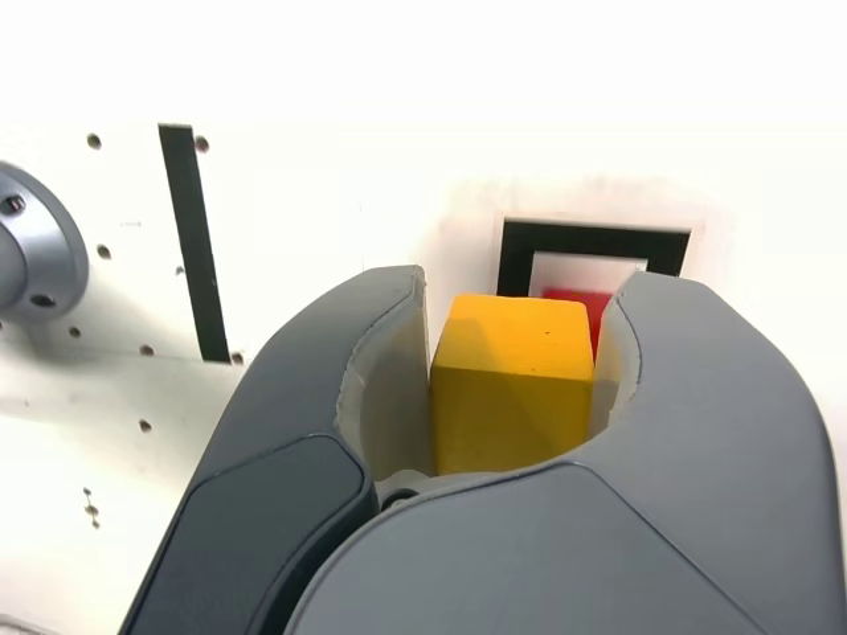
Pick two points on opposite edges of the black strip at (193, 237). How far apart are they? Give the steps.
Real size ~ 14.5 cm
Endpoints: (175, 126), (214, 360)
Size in the image = sqrt((214 - 175)**2 + (360 - 126)**2) = 237 px
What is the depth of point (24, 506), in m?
0.43
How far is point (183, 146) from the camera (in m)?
0.28
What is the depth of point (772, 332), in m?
0.29
